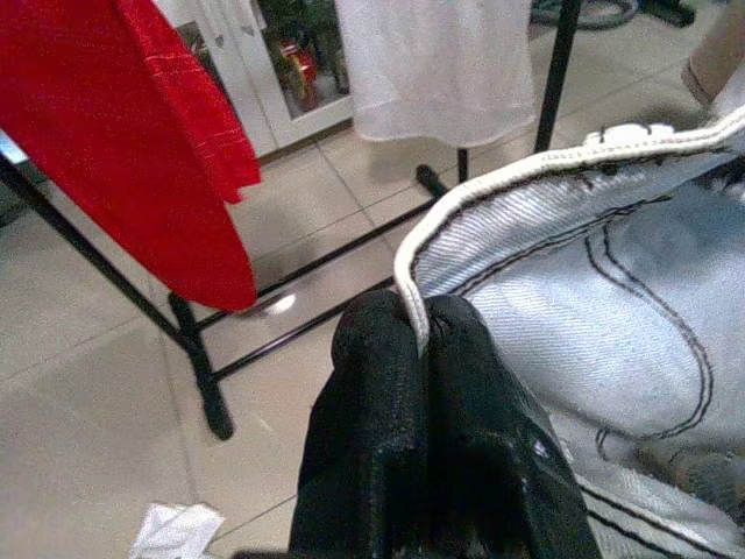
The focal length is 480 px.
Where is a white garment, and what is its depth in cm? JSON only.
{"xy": [438, 69], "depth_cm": 77.1}
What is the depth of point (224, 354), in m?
0.983
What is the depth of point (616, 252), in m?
0.120
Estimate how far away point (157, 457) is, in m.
0.885
